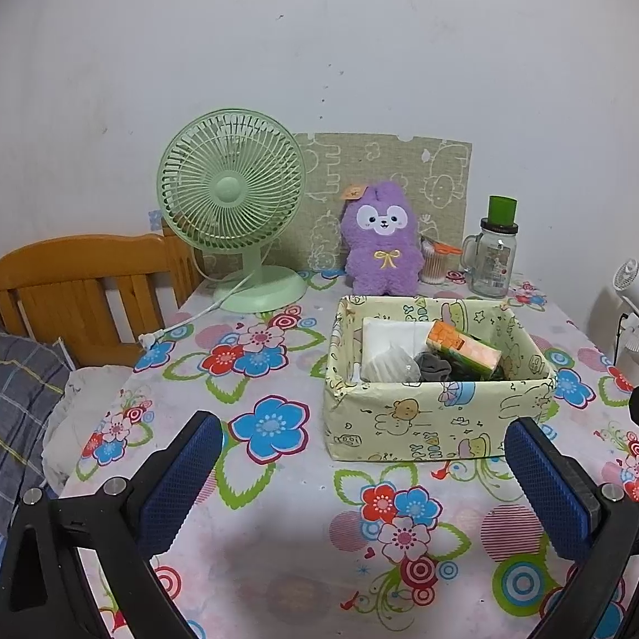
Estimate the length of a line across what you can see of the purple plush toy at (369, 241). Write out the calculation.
Actual span ≈ 13.8 cm
Edges: (343, 244), (418, 236)
Span in the image = √((418 - 343)² + (244 - 236)²) = 75 px
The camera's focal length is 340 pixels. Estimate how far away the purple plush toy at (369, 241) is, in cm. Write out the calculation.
Distance = focal length × actual span / span in the image = 340 × 13.8 / 75 = 62.6 cm
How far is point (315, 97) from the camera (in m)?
0.553
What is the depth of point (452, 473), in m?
0.287
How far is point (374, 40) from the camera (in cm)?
49.8
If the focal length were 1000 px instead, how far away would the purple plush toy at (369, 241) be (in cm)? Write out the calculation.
Distance = focal length × actual span / span in the image = 1000 × 13.8 / 75 = 184.0 cm
